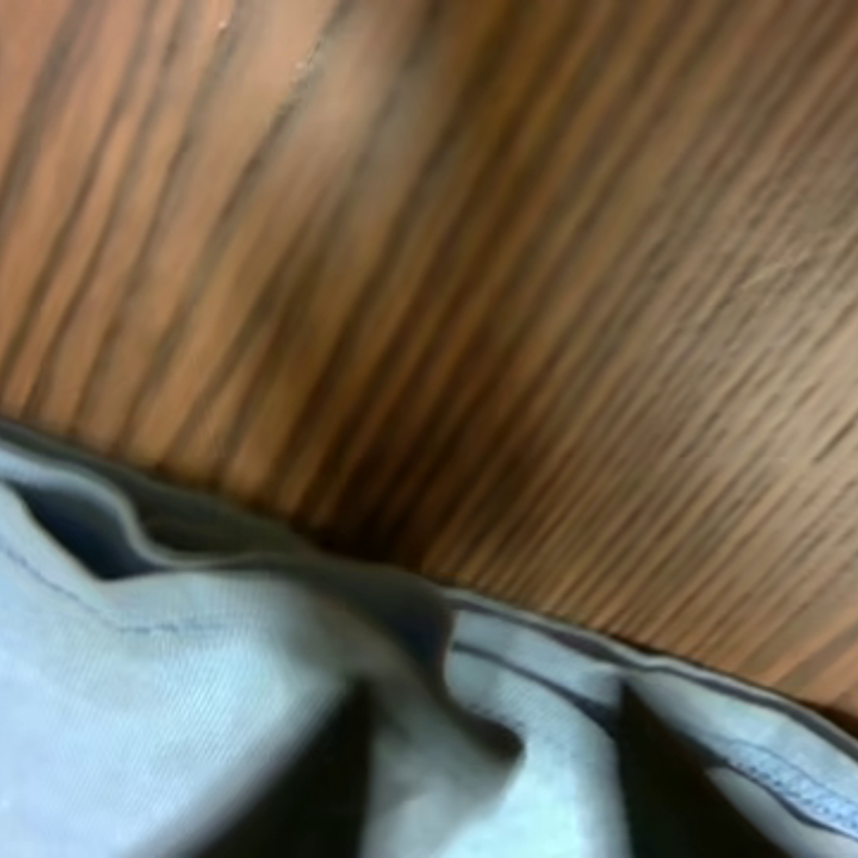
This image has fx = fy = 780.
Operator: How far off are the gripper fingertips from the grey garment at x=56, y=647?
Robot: about 6.7 centimetres
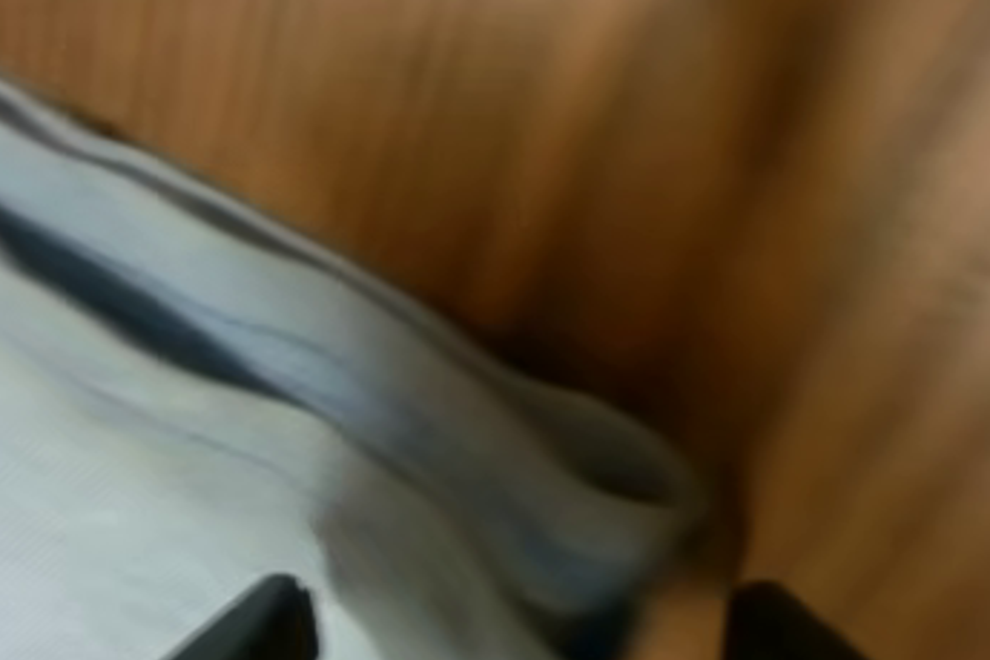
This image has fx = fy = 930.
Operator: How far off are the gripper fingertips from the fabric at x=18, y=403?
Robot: about 6.2 centimetres
